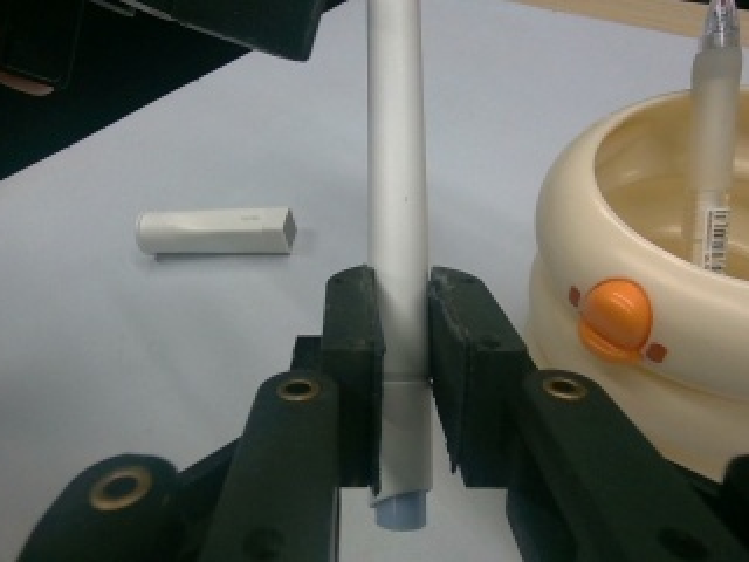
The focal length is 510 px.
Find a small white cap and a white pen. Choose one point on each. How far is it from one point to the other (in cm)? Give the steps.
Small white cap: at (216, 232), depth ≈ 27.7 cm
White pen: at (396, 176), depth ≈ 9.4 cm
Difference in the image plane ≈ 8.3 cm
Depth difference = 27.7 - 9.4 = 18.3 cm
Distance = √(difference in the image plane² + depth difference²) = √(8.3² + 18.3²) = 20.1 cm
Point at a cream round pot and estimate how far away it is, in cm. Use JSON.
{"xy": [703, 340], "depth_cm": 10.8}
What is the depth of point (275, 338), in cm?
24.5
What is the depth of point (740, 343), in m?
0.105
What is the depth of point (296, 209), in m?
0.307
